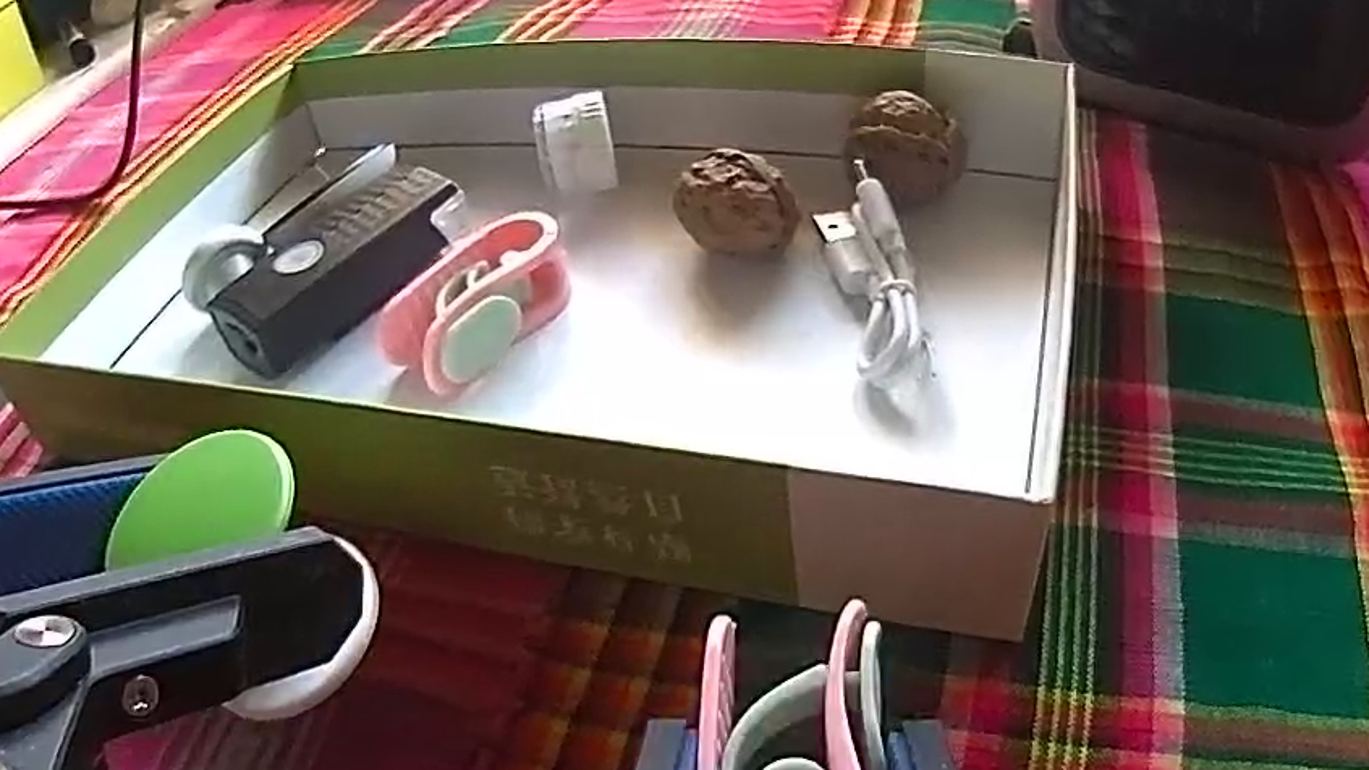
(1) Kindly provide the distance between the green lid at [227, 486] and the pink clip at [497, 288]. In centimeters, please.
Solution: Roughly 9.3cm
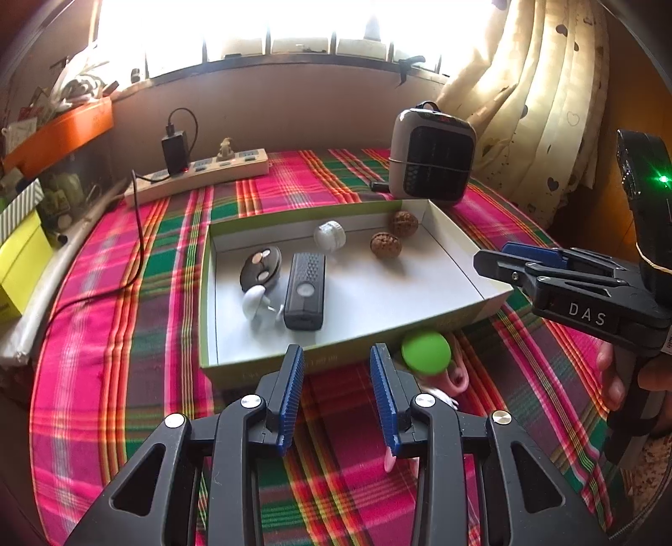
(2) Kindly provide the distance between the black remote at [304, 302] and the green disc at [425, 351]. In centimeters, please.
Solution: Roughly 8.5cm
